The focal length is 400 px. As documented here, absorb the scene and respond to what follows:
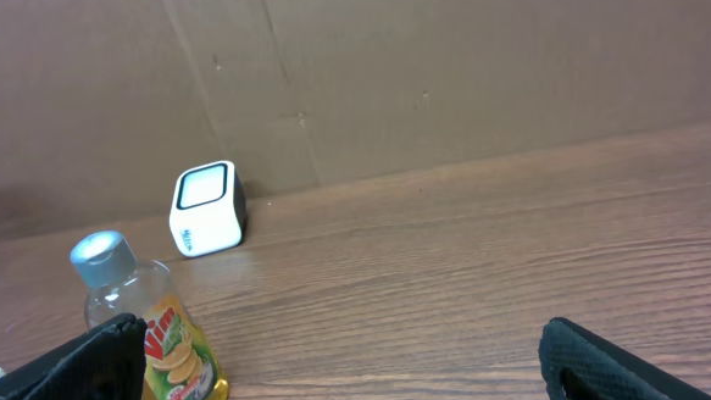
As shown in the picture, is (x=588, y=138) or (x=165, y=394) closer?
(x=165, y=394)

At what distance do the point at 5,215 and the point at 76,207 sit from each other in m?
0.168

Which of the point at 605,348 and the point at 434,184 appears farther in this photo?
the point at 434,184

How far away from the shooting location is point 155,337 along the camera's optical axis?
26.4 cm

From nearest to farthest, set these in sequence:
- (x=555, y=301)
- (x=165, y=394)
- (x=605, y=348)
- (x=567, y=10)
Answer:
(x=605, y=348) < (x=165, y=394) < (x=555, y=301) < (x=567, y=10)

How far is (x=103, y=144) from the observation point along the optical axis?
0.674 metres

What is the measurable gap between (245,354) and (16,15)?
0.635 metres

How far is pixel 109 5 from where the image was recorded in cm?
56.1

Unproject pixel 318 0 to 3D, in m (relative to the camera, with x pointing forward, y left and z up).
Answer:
(0.527, 0.050, 0.270)

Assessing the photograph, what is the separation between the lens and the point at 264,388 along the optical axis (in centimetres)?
31.9

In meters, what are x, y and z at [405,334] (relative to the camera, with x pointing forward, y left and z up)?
(0.335, -0.042, -0.113)

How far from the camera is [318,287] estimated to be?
1.376ft

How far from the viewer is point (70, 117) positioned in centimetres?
65.7

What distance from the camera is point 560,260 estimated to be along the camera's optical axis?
36.8 cm

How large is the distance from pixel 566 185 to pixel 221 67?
503mm

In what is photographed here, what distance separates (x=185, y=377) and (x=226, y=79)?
0.446 m

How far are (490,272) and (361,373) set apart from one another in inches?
6.11

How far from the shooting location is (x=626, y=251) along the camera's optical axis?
357 mm

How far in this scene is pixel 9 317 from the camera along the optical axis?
1.683 ft

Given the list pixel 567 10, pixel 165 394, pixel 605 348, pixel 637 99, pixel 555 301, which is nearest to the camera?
pixel 605 348

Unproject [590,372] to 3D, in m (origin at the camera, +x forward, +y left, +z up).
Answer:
(0.077, -0.046, -0.033)

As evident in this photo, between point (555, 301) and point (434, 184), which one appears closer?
point (555, 301)

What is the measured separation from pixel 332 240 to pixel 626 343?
0.313 metres
